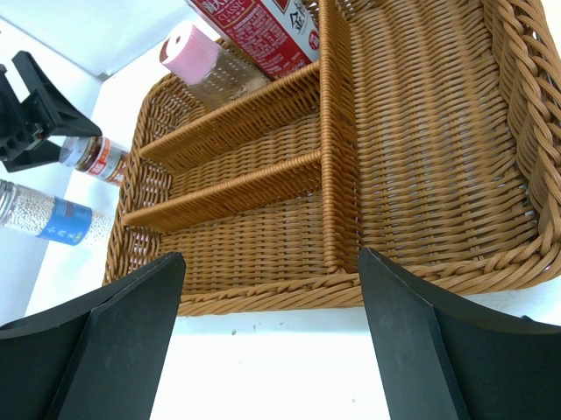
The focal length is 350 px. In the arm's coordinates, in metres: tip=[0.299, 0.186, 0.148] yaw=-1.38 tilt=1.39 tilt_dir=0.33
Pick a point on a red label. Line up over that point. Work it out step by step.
Red label: pixel (246, 21)
Where the gripper would land: (342, 287)
Error right in the image ≈ -0.024 m
Error up in the image ≈ 0.183 m
Image right, in the arm's axes = (cos(yaw), sin(yaw)) = (cos(-1.38), sin(-1.38)) = (0.190, -0.982)
Image up, in the arm's axes = (-sin(yaw), cos(yaw)) = (0.982, 0.190)
Move = error right · image right + error up · image up = -0.024 · (0.190, -0.982) + 0.183 · (0.982, 0.190) = (0.175, 0.058) m
Target = tip + move = (0.299, 0.186) + (0.175, 0.058) = (0.474, 0.244) m
Length of the move = √(0.175² + 0.058²) = 0.184 m
Lined up to begin with (within 0.02 m)? 0.184 ≥ 0.02, so no
